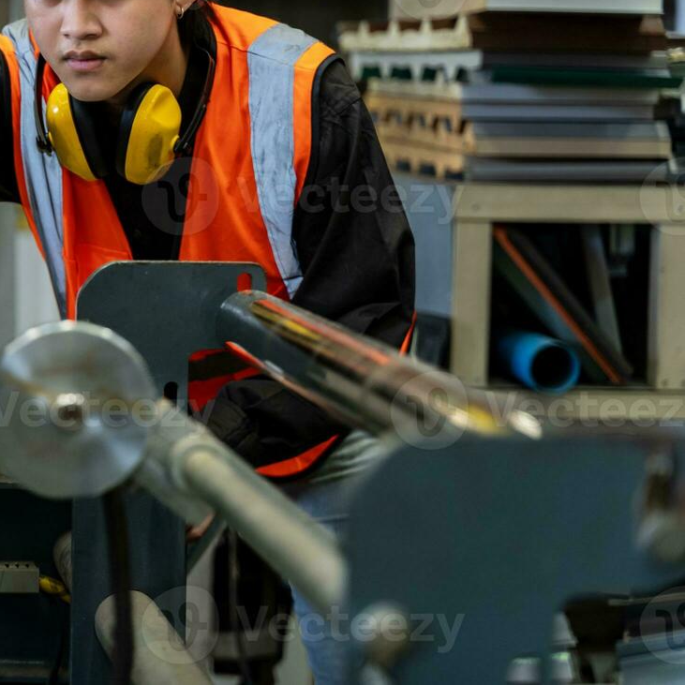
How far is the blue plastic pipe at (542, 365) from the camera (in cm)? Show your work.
Edge pixels: (494, 345), (580, 374)
Physical size ≈ 10.0 cm
Size in the image = sqrt((580 - 494)^2 + (374 - 345)^2) = 91 px
Focal length ≈ 3550 px
Depth = focal length * physical size / size in the image = 3550 * 10.0 / 91 = 390.1 cm
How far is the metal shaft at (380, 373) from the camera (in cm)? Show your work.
Edge pixels: (222, 302), (537, 438)
Physical size ≈ 26.2 cm
Size in the image = sqrt((537 - 222)^2 + (438 - 302)^2) = 343 px
Depth = focal length * physical size / size in the image = 3550 * 26.2 / 343 = 271.2 cm
